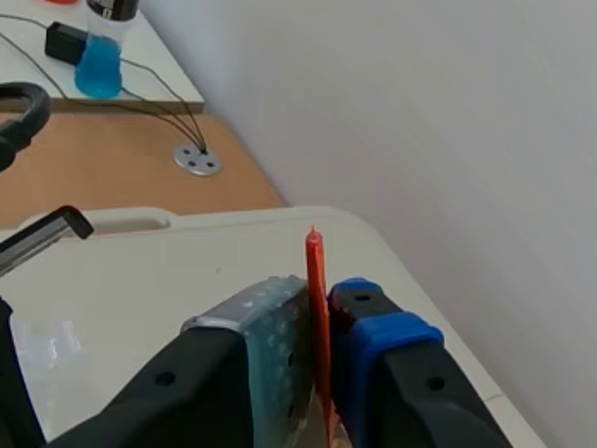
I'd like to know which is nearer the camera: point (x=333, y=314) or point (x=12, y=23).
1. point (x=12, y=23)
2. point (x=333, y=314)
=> 2. point (x=333, y=314)
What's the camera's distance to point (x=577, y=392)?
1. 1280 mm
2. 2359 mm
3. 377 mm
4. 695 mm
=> 4. 695 mm
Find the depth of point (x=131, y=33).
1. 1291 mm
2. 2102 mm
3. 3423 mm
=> 1. 1291 mm
